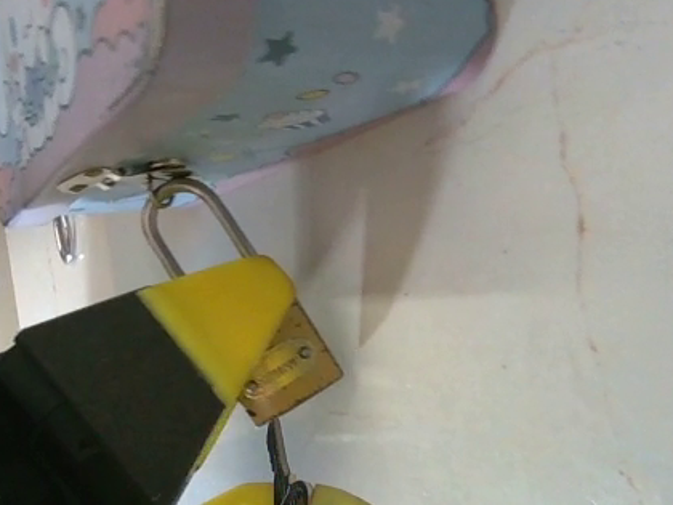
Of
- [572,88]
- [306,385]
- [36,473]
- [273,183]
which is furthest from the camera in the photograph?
[273,183]

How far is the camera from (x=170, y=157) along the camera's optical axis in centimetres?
15.8

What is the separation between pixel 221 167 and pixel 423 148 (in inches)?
2.54

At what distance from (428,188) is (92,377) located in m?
0.094

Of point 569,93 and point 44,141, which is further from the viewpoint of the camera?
point 44,141

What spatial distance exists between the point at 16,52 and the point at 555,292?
149mm

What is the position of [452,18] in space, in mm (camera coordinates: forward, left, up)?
(126, -22, 45)

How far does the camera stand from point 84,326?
0.150 metres

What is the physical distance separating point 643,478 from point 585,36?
0.266ft

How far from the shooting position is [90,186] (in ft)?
0.569

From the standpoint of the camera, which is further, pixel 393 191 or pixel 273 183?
pixel 273 183

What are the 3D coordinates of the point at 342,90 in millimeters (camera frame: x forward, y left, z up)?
(130, -1, 33)

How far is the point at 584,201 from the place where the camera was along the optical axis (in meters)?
0.122

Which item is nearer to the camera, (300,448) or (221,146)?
(221,146)

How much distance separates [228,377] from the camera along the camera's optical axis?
0.151 metres

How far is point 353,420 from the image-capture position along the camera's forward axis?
18.6 cm

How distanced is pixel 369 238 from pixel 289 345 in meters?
0.037

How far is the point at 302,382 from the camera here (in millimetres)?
174

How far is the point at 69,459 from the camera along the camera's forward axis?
0.153 meters

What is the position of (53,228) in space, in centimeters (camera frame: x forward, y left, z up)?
(47.2, 22.0, 1.9)

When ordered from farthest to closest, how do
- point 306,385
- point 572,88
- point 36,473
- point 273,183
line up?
point 273,183
point 306,385
point 36,473
point 572,88

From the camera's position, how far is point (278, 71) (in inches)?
4.47

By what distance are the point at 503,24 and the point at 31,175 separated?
12.8 centimetres
